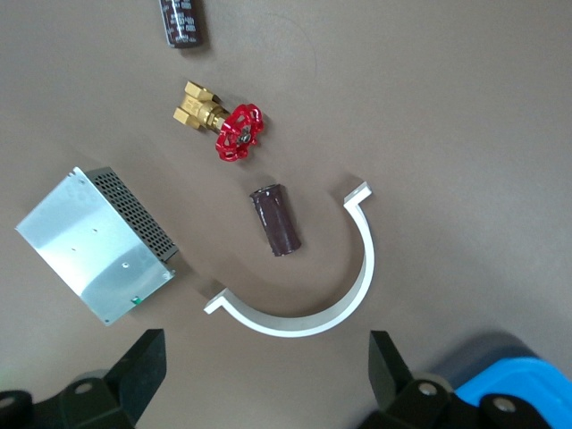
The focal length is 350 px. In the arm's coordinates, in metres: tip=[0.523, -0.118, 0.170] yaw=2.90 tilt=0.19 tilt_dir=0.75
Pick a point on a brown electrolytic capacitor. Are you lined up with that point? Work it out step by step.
Brown electrolytic capacitor: pixel (274, 221)
Where the gripper would land: (294, 246)
Error right in the picture: about -0.017 m
Error up in the picture: about 0.024 m
Picture right, in the arm's axes = (cos(yaw), sin(yaw)) = (cos(2.90), sin(2.90)) = (-0.971, 0.239)
Picture up, in the arm's axes = (-sin(yaw), cos(yaw)) = (-0.239, -0.971)
Move = error right * picture right + error up * picture up = -0.017 * (-0.971, 0.239) + 0.024 * (-0.239, -0.971) = (0.011, -0.027) m
Goal = tip + move = (0.523, -0.118) + (0.011, -0.027) = (0.534, -0.145) m
Length of the move = sqrt(0.011^2 + (-0.027)^2) = 0.029 m
Lined up (within 0.02 m)? 0.029 >= 0.02, so no
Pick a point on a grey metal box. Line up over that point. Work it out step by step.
Grey metal box: pixel (94, 242)
Where the gripper would land: (294, 246)
Error right in the picture: about -0.187 m
Error up in the picture: about 0.003 m
Picture right, in the arm's axes = (cos(yaw), sin(yaw)) = (cos(2.90), sin(2.90)) = (-0.971, 0.239)
Picture up, in the arm's axes = (-sin(yaw), cos(yaw)) = (-0.239, -0.971)
Move = error right * picture right + error up * picture up = -0.187 * (-0.971, 0.239) + 0.003 * (-0.239, -0.971) = (0.181, -0.048) m
Goal = tip + move = (0.523, -0.118) + (0.181, -0.048) = (0.704, -0.166) m
Length of the move = sqrt(0.181^2 + (-0.048)^2) = 0.187 m
Lined up to begin with (within 0.02 m)? 0.187 >= 0.02, so no
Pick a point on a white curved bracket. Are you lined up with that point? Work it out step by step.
White curved bracket: pixel (336, 313)
Where the gripper would land: (294, 246)
Error right in the picture: about 0.039 m
Error up in the picture: about -0.070 m
Picture right, in the arm's axes = (cos(yaw), sin(yaw)) = (cos(2.90), sin(2.90)) = (-0.971, 0.239)
Picture up, in the arm's axes = (-sin(yaw), cos(yaw)) = (-0.239, -0.971)
Move = error right * picture right + error up * picture up = 0.039 * (-0.971, 0.239) + (-0.070) * (-0.239, -0.971) = (-0.021, 0.077) m
Goal = tip + move = (0.523, -0.118) + (-0.021, 0.077) = (0.502, -0.041) m
Length of the move = sqrt((-0.021)^2 + 0.077^2) = 0.080 m
Lined up (within 0.02 m)? 0.080 >= 0.02, so no
